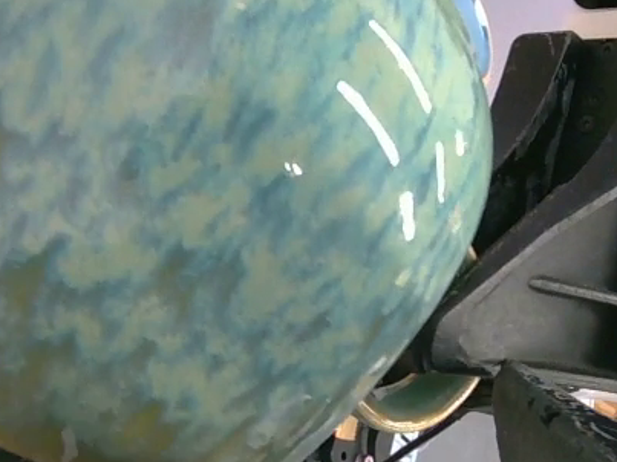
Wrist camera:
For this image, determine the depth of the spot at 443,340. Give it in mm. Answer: 139 mm from the camera.
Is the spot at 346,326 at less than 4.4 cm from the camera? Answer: No.
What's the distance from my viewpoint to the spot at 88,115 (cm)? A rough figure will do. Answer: 8 cm or so.
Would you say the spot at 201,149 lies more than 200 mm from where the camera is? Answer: No.
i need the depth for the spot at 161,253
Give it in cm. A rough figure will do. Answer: Close to 8 cm.
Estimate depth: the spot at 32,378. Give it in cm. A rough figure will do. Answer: It's about 8 cm away.
